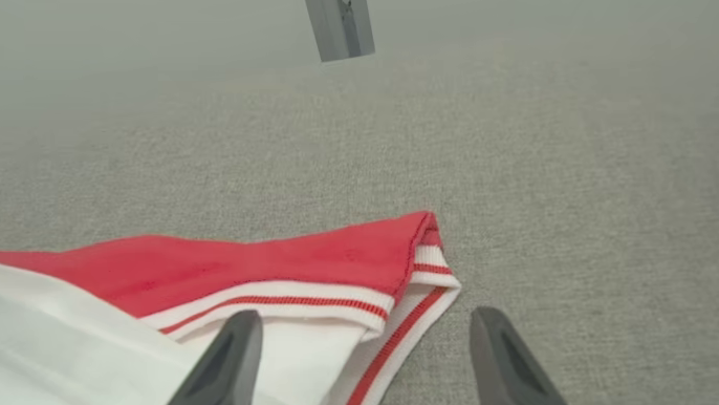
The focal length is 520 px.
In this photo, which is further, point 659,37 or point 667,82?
point 659,37

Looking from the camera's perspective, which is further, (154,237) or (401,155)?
(401,155)

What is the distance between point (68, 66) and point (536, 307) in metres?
0.704

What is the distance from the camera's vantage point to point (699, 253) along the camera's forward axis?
0.153m

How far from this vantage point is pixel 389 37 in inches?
25.11

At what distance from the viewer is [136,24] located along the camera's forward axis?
0.641m

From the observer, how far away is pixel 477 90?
0.868 ft

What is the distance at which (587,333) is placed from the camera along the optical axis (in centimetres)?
13.8

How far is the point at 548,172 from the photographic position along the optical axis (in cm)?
19.7

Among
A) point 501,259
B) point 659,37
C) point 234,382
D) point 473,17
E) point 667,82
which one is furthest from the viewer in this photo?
point 473,17

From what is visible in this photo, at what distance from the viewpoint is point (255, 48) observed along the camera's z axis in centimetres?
64.7

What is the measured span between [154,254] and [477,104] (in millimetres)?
161

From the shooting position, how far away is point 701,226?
0.161m

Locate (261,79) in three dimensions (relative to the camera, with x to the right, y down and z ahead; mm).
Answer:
(-62, -77, 337)

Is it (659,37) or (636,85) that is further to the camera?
(659,37)

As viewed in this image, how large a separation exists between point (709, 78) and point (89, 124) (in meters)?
0.335

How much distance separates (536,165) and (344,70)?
15.4 cm

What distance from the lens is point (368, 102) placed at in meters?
0.275

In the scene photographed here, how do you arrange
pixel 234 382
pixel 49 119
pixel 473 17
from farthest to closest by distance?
pixel 473 17 > pixel 49 119 > pixel 234 382

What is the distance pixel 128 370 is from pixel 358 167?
0.439 ft

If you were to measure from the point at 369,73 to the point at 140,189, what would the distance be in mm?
141

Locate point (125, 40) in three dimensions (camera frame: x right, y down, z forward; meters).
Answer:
(-0.283, -0.194, 0.652)

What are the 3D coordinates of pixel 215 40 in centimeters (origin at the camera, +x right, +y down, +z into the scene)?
(-17.1, -19.1, 64.4)
